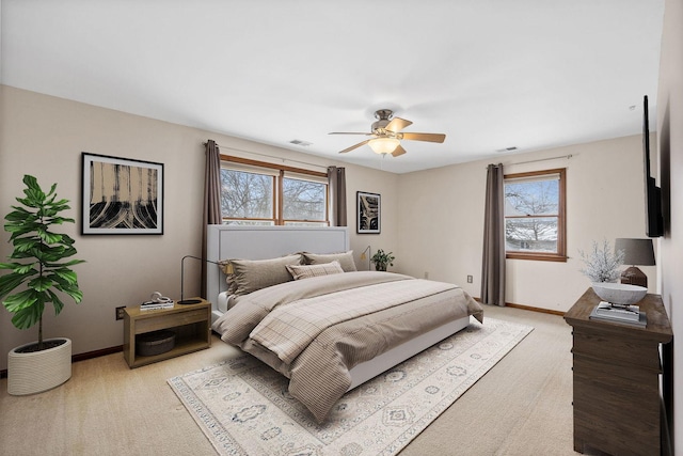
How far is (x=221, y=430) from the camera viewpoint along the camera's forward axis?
6.31 ft

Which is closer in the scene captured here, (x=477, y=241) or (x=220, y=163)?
(x=220, y=163)

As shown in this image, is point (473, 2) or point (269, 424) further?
point (269, 424)

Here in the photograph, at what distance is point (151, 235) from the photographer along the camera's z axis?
3.37 meters

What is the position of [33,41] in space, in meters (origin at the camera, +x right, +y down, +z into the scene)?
(-2.08, -1.26, 2.04)

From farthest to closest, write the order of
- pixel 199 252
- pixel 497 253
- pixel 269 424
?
pixel 497 253, pixel 199 252, pixel 269 424

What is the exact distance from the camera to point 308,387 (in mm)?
2008

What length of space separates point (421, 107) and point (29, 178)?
11.4 ft

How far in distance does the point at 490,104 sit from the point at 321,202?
3.00 m

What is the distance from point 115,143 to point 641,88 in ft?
16.4

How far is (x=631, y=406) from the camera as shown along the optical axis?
1569mm

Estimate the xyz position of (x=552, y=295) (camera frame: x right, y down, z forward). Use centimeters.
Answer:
(319, 102, 459)

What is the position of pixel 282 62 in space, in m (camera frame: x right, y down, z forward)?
(-0.45, -1.25, 2.29)

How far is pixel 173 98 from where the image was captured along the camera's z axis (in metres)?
2.90

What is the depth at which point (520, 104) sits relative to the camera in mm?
2996

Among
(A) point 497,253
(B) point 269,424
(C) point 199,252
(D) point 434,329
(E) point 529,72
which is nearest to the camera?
(B) point 269,424

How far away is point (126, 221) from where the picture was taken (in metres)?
3.20

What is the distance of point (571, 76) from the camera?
2461 millimetres

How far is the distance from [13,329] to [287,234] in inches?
111

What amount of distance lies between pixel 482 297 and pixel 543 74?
149 inches

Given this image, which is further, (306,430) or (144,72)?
(144,72)

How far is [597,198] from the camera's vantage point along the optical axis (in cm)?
420

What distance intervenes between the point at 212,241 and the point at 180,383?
63.7 inches
